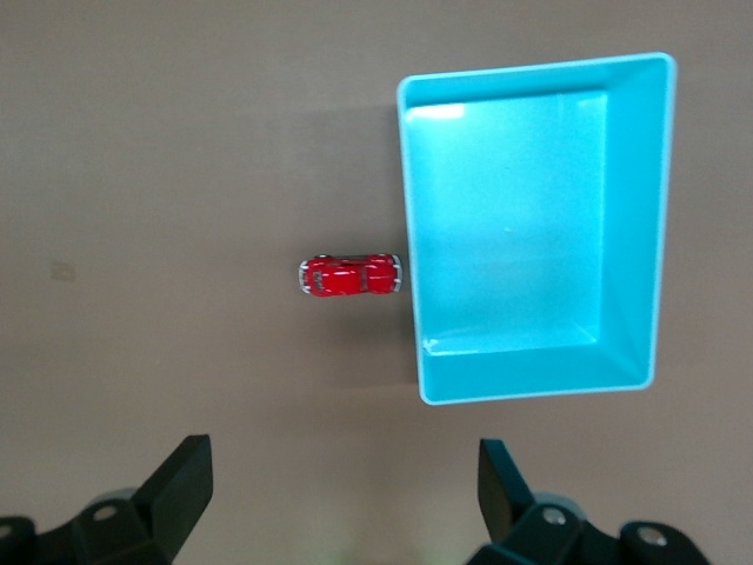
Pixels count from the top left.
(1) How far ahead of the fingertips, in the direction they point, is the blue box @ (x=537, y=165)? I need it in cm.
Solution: 35.9 centimeters in the pointing direction.
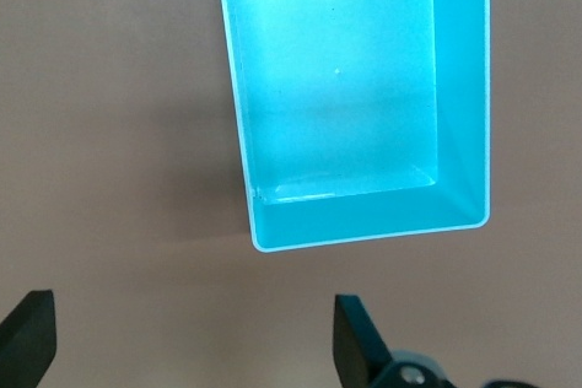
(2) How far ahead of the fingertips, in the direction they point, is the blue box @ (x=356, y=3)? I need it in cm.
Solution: 37.4 centimeters in the pointing direction.
